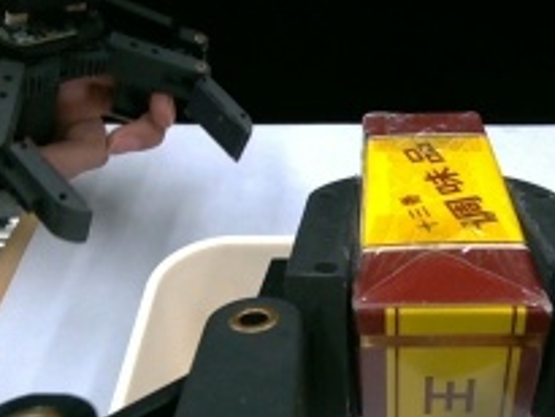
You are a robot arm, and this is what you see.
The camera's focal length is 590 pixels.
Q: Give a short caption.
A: Gripper holding a boxed seasoning product
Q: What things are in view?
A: Red and yellow box, black grippers, a hand, cream container, white table
Q: Which sits closer to the camera, point <112, 380> or the box seen at <434, 196>, in this frame?
A: box seen at <434, 196>
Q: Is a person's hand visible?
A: Yes, at the upper left
